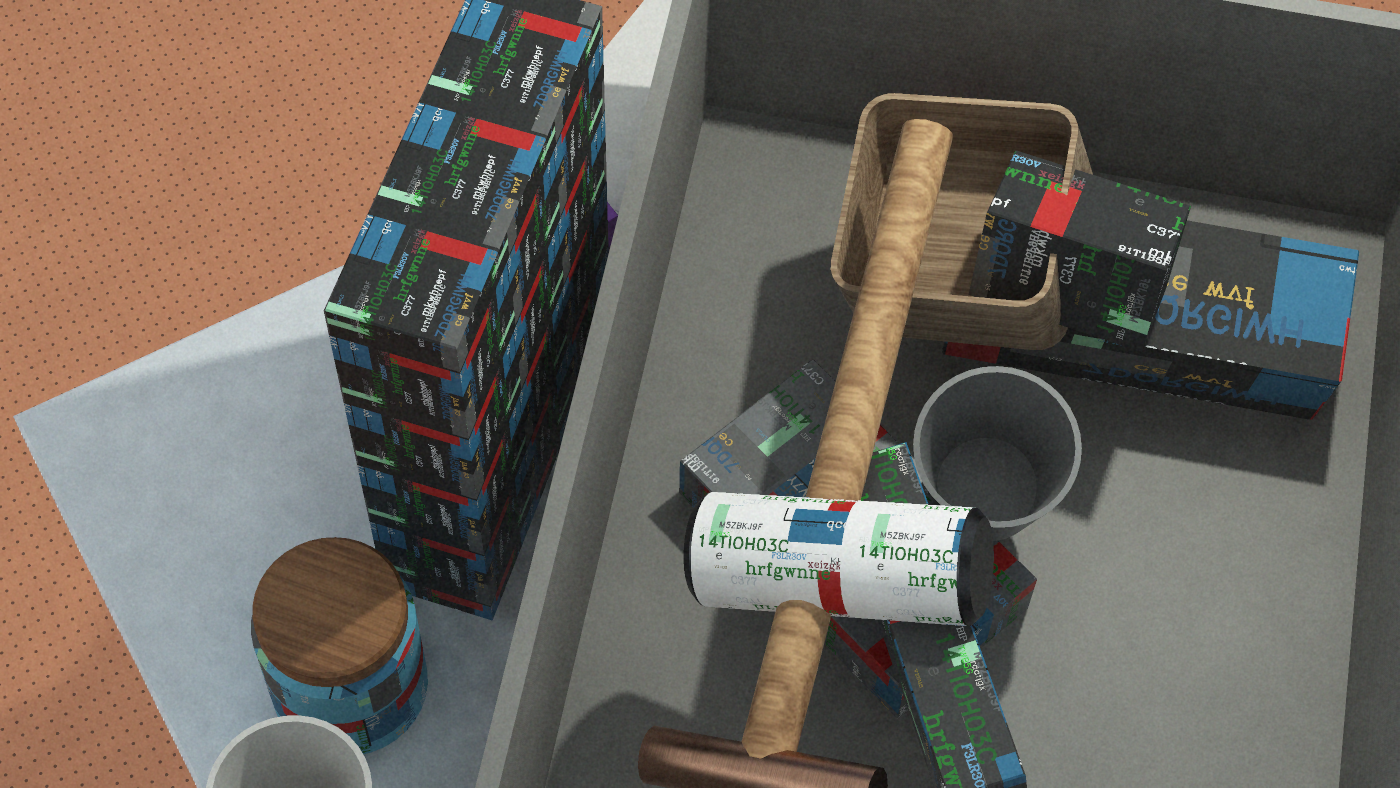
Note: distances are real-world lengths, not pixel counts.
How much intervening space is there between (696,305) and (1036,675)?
27.2 cm

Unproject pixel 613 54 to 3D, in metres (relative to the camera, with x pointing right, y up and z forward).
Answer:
(-0.049, 0.193, 1.482)

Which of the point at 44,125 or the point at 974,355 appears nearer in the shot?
the point at 974,355

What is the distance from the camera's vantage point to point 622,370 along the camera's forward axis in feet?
4.198

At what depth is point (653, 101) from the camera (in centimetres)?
126.2

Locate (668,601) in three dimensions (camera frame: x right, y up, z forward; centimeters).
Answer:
(-1.6, -10.5, 131.8)

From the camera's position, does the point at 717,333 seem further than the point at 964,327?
Yes

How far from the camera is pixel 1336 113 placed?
135.8 centimetres

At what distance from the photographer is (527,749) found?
117.2cm

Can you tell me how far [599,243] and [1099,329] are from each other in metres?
0.251

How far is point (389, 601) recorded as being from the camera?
1.209m

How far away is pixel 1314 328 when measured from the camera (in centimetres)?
131.2

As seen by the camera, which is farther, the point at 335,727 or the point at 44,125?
the point at 44,125

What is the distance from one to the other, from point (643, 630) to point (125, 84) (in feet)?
3.516

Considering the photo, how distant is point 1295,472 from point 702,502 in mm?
350

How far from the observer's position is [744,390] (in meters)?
1.377

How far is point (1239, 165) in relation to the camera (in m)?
1.415
